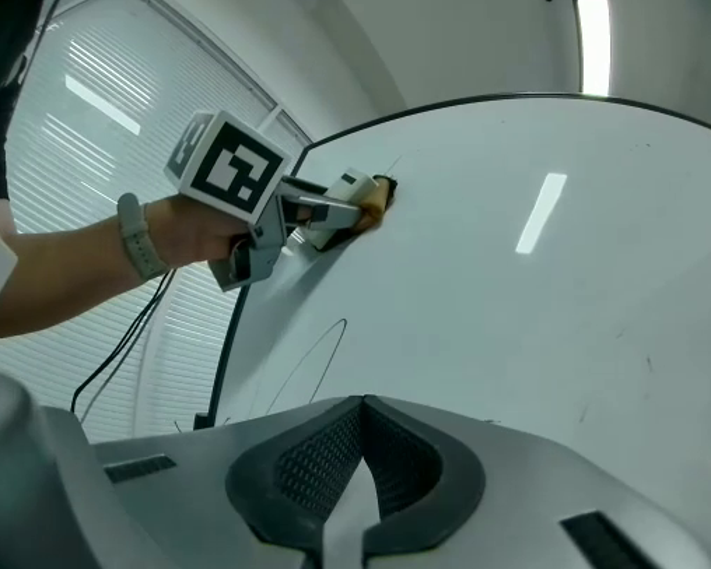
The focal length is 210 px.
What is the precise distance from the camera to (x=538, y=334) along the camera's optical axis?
0.13 meters

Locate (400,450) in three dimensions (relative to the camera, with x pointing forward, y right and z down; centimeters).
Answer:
(6.9, 1.7, 6.6)

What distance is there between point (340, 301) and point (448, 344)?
120 mm

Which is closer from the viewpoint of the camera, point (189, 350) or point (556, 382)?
point (556, 382)

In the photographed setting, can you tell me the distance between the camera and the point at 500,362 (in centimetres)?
13.6

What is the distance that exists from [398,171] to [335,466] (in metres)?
0.32

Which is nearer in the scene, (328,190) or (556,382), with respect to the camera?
(556,382)

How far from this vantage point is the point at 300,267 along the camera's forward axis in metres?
0.28

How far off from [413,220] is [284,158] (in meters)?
0.15

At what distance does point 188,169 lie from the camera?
0.10 metres

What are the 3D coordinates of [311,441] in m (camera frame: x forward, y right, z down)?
(0.065, -0.017, 0.056)

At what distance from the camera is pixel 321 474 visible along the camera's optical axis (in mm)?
67

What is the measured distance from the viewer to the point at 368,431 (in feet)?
0.29

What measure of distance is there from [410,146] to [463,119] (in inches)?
3.98

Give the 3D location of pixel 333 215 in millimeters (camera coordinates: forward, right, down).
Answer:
(219, -24, -73)

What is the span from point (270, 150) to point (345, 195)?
11.9 centimetres

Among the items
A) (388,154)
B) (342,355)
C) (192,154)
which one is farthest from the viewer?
(388,154)

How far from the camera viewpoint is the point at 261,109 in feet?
2.73

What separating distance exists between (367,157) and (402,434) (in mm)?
367

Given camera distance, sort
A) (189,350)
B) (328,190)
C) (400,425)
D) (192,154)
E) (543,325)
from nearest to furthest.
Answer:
(400,425), (192,154), (543,325), (328,190), (189,350)

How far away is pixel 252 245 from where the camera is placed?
17.8 centimetres

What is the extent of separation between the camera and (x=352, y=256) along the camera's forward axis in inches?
9.76
